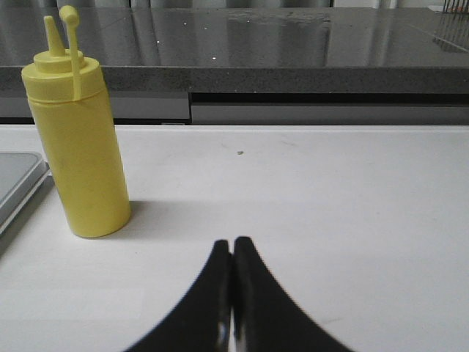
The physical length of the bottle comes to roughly 19.9 centimeters.
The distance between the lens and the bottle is 28.4 centimeters.
